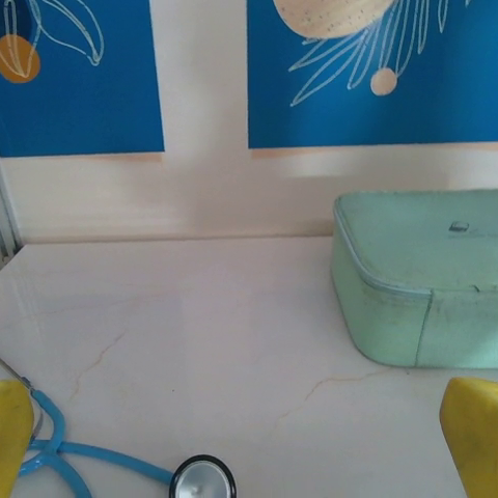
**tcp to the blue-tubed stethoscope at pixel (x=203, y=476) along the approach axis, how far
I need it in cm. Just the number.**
10.9

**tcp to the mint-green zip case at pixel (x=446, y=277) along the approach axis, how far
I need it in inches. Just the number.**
9.2

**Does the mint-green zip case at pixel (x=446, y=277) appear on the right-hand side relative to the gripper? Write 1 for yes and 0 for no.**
1

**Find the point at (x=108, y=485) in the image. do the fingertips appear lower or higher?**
higher

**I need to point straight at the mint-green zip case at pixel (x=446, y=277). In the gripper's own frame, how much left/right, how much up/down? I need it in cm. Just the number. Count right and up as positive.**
[18.3, -10.1]

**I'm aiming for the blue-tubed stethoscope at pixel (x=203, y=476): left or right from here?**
left

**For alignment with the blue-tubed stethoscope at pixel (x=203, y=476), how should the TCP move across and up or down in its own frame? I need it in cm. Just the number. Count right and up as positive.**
[-1.9, -18.3]

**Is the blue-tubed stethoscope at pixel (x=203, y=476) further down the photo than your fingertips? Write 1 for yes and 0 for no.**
1

